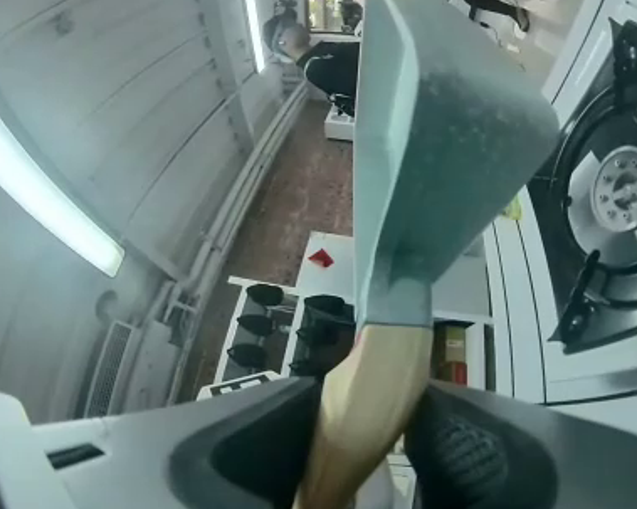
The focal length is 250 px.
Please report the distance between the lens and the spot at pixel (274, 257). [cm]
270.9 centimetres

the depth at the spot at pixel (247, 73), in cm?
291.1 centimetres

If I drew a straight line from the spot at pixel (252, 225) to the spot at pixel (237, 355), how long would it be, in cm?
171.7 centimetres

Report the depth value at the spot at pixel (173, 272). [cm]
215.8 centimetres

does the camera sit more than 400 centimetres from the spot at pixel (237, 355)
nope

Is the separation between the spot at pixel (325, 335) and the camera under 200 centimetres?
yep

